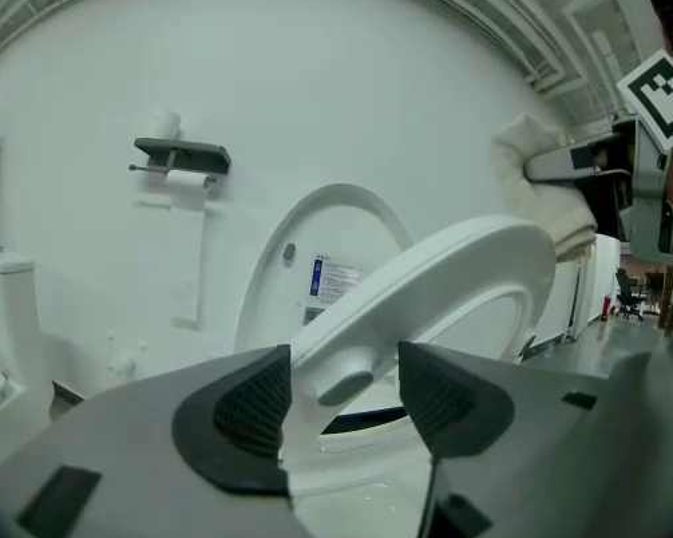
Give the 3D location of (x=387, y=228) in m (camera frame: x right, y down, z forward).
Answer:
(0.131, -0.104, 0.500)

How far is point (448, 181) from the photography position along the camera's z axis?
692 millimetres

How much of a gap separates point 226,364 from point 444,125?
1.014 m

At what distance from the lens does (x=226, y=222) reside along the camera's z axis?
1.740ft

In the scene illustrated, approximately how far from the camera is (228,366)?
0.065 m

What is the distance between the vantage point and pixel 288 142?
0.541 m

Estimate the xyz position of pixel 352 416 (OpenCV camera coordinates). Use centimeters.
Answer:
(3.0, 29.9, 36.2)

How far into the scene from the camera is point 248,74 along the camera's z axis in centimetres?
47.4

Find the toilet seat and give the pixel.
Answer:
[450, 273]

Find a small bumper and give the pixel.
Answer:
(341, 382)

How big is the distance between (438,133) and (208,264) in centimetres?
96.5

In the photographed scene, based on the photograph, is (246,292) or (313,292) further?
(313,292)

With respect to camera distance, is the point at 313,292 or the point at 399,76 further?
the point at 399,76

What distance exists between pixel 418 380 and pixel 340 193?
17.28 inches

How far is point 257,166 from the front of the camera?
1.740 ft

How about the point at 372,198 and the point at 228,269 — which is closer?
the point at 372,198

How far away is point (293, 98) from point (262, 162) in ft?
0.838

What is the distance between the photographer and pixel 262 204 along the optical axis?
54.8 centimetres

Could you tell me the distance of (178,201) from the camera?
0.443 meters
